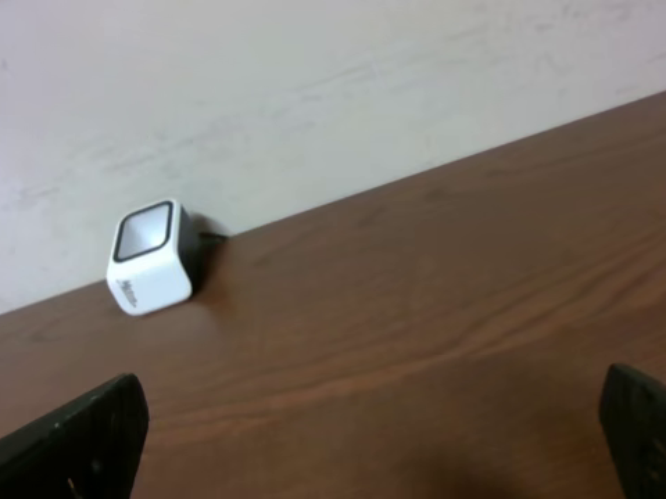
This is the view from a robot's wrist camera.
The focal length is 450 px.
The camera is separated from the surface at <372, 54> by 50.7 centimetres.
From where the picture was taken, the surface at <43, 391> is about 47.0 centimetres away.
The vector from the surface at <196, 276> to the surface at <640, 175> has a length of 48.5 centimetres.
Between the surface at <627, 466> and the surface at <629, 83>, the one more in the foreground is the surface at <627, 466>.
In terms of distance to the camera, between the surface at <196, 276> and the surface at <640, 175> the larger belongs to the surface at <196, 276>.
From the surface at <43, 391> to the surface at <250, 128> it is 35.5 centimetres.
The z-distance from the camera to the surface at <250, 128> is 55.1 centimetres.
